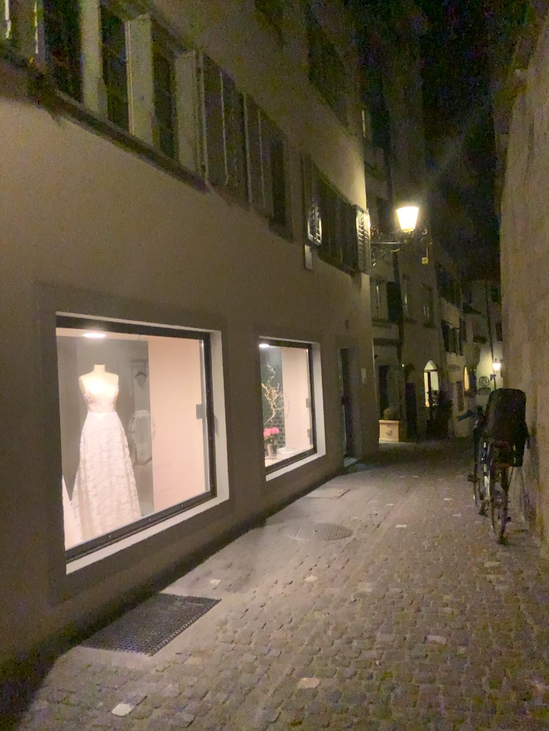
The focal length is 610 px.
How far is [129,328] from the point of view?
187 inches

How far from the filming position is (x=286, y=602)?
4.07m

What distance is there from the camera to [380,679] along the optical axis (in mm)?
3006

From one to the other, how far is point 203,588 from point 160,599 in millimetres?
317

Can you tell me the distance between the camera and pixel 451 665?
10.1 ft

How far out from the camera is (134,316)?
4.74 m

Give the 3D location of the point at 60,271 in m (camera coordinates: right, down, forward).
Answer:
(-1.39, -0.56, 3.96)

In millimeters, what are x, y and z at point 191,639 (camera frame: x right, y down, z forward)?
(-486, 1681, 3619)

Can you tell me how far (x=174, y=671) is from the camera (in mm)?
3268

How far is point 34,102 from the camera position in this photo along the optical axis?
12.6 feet

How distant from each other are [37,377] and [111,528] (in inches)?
60.2

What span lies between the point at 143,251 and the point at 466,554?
3.56 m

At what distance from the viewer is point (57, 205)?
3967 millimetres

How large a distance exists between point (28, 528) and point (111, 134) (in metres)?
2.90

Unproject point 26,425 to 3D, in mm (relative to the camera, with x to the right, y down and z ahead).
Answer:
(-1464, 402, 3596)

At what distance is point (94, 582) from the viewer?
412 centimetres

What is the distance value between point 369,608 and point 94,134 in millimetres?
3776

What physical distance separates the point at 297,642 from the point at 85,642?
1.28 m
